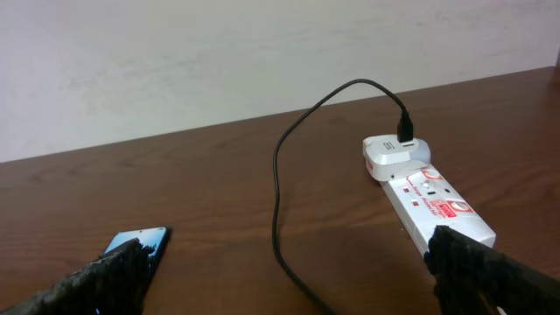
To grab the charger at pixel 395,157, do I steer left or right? My answer: right.
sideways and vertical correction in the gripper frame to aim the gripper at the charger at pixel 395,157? It's 13.3 cm to the right and 6.4 cm down in the gripper's frame.
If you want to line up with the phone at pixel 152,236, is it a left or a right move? left
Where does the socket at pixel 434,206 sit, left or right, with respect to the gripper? Pretty sure it's right.
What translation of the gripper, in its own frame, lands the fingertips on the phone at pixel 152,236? In the end effector's own frame, reaching the phone at pixel 152,236 takes a move of 15.4 cm to the left, 16.2 cm down and 20.0 cm forward.
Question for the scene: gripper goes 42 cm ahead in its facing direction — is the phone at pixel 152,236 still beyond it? no
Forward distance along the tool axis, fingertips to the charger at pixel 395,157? 22.1 cm.
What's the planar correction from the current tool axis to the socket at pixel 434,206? To line the gripper up with the socket at pixel 434,206 in its own frame, it should move 15.8 cm to the right and 9.3 cm down.
